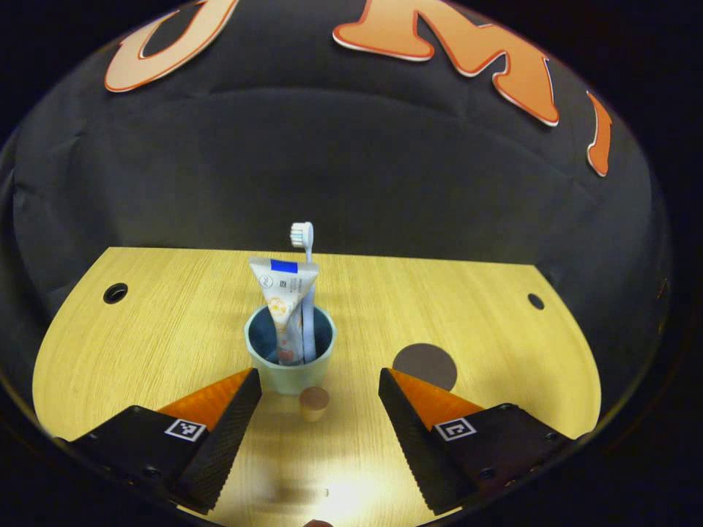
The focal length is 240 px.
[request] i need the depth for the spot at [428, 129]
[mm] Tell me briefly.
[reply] That's 269 millimeters.
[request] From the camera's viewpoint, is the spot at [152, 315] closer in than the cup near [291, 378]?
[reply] no
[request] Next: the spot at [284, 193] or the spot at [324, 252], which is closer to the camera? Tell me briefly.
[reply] The spot at [284, 193] is closest.
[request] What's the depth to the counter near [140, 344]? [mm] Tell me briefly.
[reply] It's about 214 millimeters away.
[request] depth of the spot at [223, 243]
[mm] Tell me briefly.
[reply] The camera is 397 millimeters from the spot at [223, 243].
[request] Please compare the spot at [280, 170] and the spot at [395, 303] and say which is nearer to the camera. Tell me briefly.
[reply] The spot at [280, 170], I think.
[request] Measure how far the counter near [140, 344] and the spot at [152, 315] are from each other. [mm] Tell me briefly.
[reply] My estimate is 64 millimeters.
